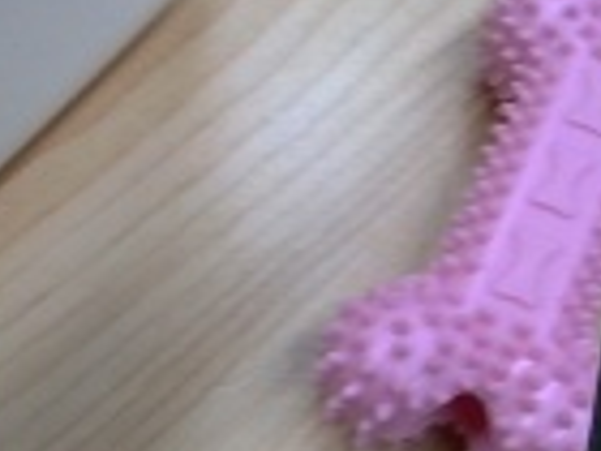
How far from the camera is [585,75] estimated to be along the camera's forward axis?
196 millimetres

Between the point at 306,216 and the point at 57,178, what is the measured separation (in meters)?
0.057

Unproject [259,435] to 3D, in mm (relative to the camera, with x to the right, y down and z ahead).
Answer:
(-8, 42, 185)

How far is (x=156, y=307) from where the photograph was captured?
0.196 metres

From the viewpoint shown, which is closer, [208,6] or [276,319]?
[276,319]

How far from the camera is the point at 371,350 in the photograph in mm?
167

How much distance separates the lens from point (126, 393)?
0.187 meters

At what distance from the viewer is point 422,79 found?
228 millimetres

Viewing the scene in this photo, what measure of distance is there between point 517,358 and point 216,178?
81mm

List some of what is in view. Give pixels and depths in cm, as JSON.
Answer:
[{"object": "pink spiky bone toy", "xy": [547, 234], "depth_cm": 17.8}]

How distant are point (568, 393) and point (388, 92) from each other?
89 millimetres

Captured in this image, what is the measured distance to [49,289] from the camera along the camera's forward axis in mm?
196

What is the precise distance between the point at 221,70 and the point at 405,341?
0.297 ft

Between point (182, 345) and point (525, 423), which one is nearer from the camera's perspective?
point (525, 423)

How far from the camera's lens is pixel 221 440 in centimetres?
18.4

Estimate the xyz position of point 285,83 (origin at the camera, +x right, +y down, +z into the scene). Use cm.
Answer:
(-0.4, -3.3, 22.5)

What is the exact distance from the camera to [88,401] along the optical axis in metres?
0.185

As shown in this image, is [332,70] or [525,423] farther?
[332,70]
